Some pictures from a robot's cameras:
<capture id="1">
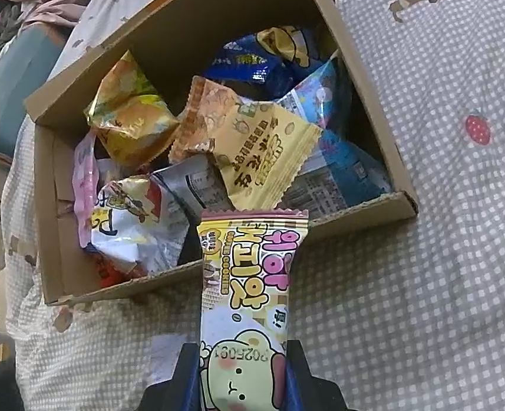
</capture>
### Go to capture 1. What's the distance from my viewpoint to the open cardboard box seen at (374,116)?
approx. 15.8 centimetres

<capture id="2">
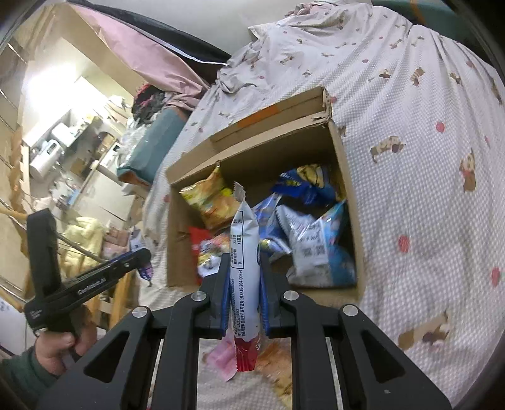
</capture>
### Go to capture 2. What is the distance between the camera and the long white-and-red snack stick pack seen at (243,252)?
approx. 9.5 centimetres

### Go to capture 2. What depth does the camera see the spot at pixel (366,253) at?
approx. 21.7 centimetres

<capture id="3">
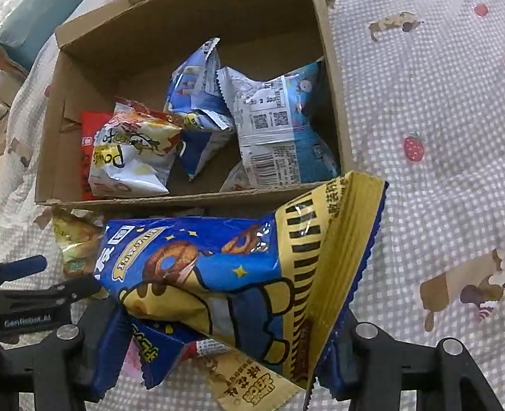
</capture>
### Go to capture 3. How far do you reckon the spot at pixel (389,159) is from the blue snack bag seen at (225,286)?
approx. 21.2 centimetres

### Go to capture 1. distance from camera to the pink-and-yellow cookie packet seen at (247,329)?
approx. 10.3 centimetres

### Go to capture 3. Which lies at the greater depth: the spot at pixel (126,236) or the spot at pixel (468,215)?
the spot at pixel (468,215)

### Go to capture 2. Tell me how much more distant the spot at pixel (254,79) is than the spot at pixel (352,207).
approx. 60.8 centimetres

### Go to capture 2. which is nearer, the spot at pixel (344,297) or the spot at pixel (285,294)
the spot at pixel (285,294)

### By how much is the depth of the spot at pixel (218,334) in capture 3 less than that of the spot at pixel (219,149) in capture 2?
36.9 centimetres

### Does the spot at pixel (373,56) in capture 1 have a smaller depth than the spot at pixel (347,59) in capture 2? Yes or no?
yes

